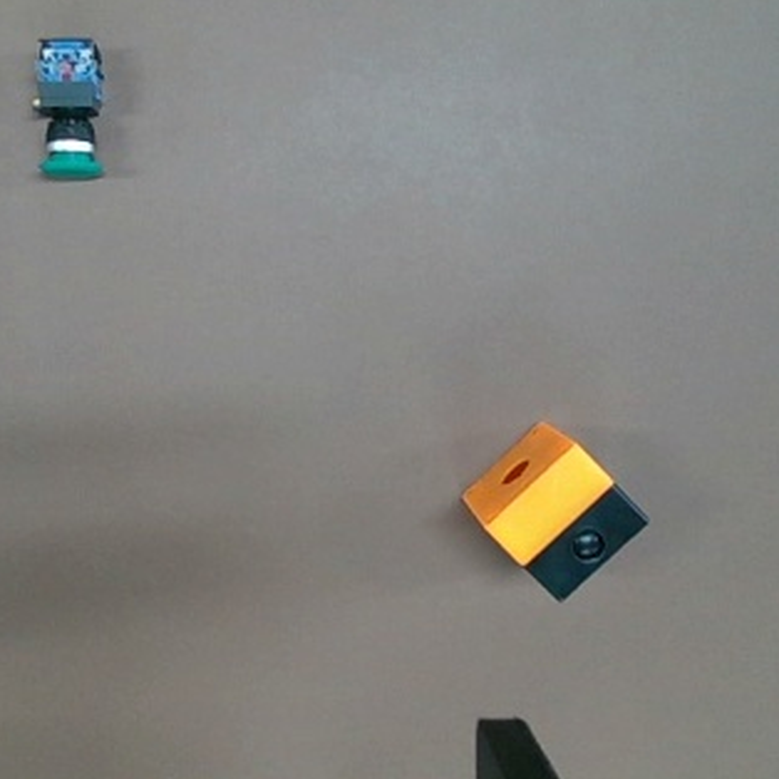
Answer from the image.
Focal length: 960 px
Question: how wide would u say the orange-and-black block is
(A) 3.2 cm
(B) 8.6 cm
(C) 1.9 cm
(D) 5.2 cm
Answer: B

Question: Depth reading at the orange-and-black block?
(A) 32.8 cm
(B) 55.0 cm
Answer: B

